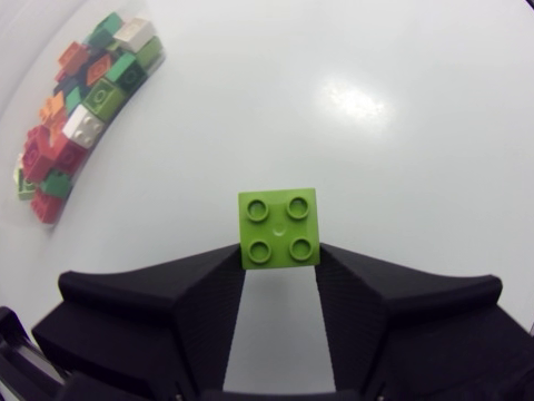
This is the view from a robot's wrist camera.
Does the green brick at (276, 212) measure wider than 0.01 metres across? yep
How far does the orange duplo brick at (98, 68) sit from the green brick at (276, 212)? 19.3 centimetres
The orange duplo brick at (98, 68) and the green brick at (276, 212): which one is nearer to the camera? the green brick
